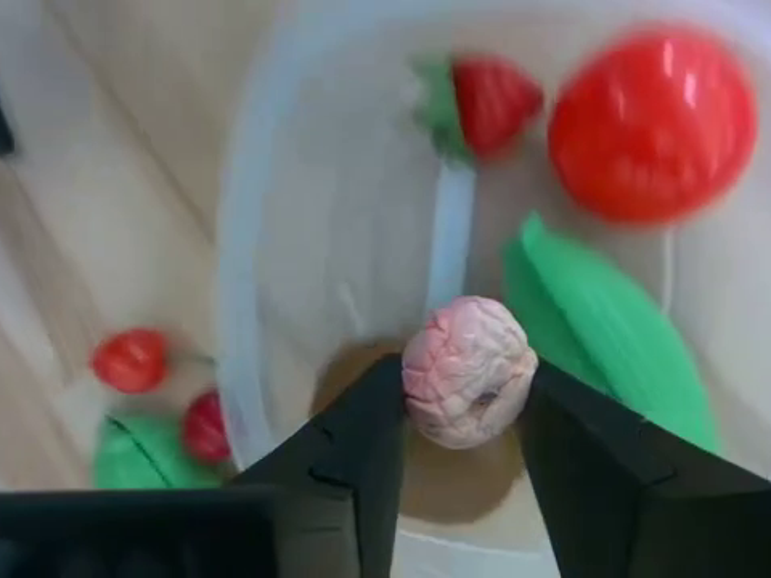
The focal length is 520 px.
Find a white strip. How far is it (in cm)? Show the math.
Position in the image: (455, 183)
Edge pixels: (432, 236), (470, 240)
Size in the image = sqrt((470 - 432)^2 + (240 - 236)^2) = 38 px
Physical size: about 1.4 cm
Depth = focal length * physical size / size in the image = 520 * 1.4 / 38 = 19.2 cm
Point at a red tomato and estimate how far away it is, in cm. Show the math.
Position in the image: (652, 130)
Edge pixels: (608, 52), (700, 206)
Size in the image = sqrt((700 - 608)^2 + (206 - 52)^2) = 179 px
Physical size: about 4.6 cm
Depth = focal length * physical size / size in the image = 520 * 4.6 / 179 = 13.4 cm
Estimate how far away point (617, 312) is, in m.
0.130
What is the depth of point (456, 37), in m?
0.183
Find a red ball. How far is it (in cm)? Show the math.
Position in the image: (206, 442)
Edge pixels: (197, 398), (209, 461)
Size in the image = sqrt((209 - 197)^2 + (461 - 398)^2) = 64 px
Physical size: about 2.2 cm
Depth = focal length * physical size / size in the image = 520 * 2.2 / 64 = 17.9 cm
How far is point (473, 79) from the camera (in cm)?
15.8
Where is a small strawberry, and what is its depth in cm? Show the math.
Position in the image: (481, 105)
Edge pixels: (476, 54), (480, 158)
Size in the image = sqrt((480 - 476)^2 + (158 - 54)^2) = 104 px
Physical size: about 3.2 cm
Depth = focal length * physical size / size in the image = 520 * 3.2 / 104 = 16.0 cm
